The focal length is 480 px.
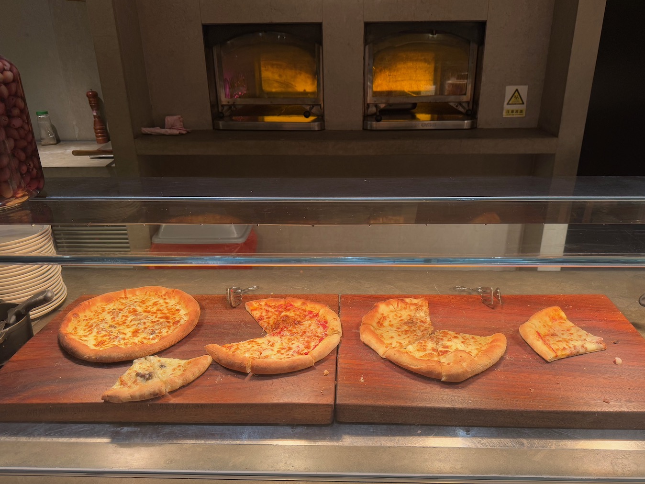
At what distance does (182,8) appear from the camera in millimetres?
4129

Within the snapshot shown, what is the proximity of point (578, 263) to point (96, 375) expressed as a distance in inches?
47.9

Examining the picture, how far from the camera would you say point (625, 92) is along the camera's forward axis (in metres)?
3.95

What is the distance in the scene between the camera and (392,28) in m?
4.11

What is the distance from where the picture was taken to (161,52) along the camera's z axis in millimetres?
4270

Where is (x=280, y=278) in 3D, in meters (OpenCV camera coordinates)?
(-0.14, 0.12, 1.62)

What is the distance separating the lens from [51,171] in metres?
3.86

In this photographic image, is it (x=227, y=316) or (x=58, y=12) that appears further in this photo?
(x=58, y=12)

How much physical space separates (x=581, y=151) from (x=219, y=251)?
401 cm

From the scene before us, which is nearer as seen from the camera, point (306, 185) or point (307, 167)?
point (306, 185)

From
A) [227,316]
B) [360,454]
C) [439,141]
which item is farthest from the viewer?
[439,141]

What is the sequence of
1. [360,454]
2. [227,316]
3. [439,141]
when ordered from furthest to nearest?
[439,141], [227,316], [360,454]

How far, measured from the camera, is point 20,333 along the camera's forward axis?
1.40 meters

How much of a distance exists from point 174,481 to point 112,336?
466 millimetres

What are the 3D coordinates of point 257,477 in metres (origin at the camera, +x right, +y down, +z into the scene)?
(-0.15, 0.54, 1.12)

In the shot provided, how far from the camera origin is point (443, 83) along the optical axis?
168 inches

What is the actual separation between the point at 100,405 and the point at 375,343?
0.71 m

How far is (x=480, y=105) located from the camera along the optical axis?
426 cm

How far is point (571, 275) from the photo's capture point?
1630mm

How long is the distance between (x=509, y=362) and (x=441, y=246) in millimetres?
415

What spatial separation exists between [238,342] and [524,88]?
12.5 ft

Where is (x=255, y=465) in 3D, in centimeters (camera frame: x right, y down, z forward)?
(-16, 52, 113)

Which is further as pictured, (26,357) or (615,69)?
(615,69)
